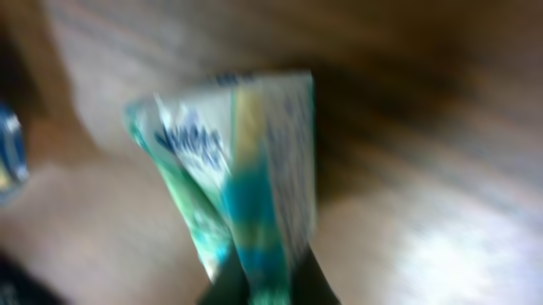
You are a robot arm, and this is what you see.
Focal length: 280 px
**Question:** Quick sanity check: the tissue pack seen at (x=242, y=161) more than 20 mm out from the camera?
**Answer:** Yes.

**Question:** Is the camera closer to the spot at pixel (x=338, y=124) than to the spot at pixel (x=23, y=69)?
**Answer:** Yes.

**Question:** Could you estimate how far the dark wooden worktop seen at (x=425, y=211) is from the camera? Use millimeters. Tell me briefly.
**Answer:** Somewhere near 82 mm.

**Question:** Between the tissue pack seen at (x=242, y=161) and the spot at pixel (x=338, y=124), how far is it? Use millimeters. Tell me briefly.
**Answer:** Estimated: 37 mm.

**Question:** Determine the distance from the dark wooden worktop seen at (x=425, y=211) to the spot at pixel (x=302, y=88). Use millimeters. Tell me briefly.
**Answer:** About 52 mm, straight-line.

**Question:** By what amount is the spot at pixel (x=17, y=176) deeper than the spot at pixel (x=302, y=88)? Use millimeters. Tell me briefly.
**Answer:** Around 65 mm deeper.

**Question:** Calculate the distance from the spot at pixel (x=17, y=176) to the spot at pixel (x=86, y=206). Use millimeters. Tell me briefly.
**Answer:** roughly 45 mm

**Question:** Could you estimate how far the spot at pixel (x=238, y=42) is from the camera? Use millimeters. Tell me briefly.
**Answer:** Approximately 85 mm.

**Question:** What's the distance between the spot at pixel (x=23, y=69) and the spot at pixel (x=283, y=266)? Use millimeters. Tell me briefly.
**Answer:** Looks like 165 mm.

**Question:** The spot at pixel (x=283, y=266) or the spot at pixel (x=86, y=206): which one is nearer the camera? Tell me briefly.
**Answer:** I'd say the spot at pixel (x=283, y=266).

